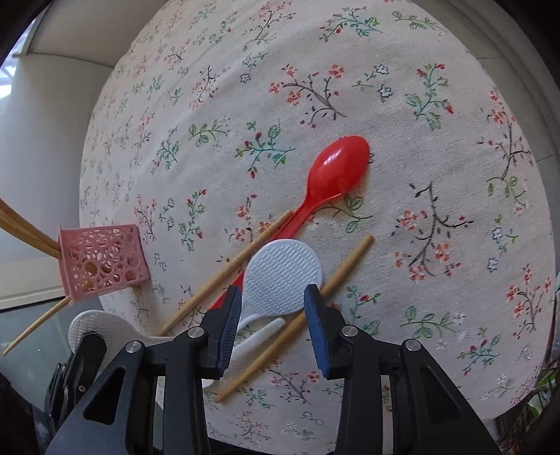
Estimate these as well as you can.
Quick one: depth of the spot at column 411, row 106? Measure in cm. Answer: 9.1 cm.
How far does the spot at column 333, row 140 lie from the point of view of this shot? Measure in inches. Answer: 4.6 in.
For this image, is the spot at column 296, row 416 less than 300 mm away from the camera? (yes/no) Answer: Yes.
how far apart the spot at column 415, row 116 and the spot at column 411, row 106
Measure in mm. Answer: 6 mm.
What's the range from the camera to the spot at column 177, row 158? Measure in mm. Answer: 178 mm.
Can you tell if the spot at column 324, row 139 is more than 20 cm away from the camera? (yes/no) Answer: No.
